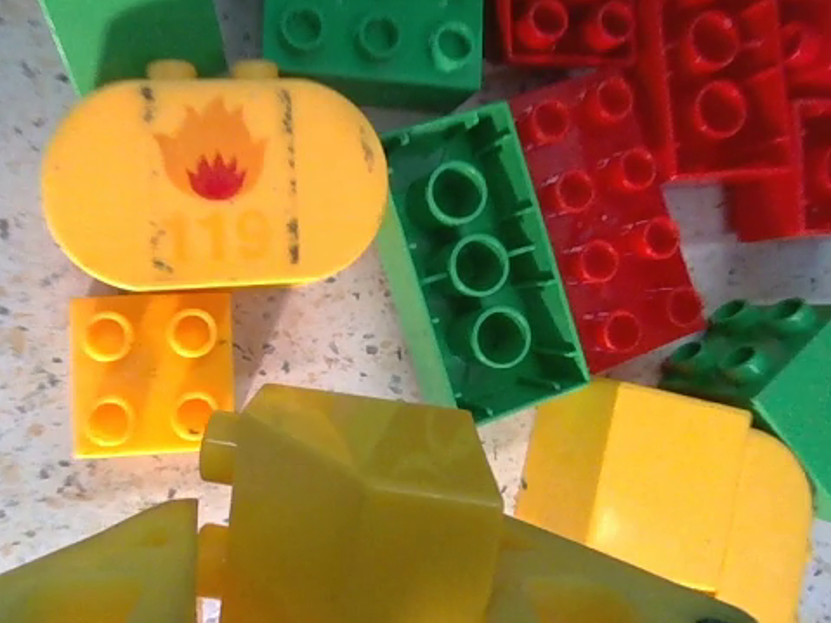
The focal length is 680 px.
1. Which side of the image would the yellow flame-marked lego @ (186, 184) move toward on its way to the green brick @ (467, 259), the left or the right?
Right
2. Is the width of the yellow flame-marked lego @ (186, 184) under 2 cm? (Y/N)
N
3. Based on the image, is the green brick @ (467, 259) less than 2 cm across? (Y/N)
N
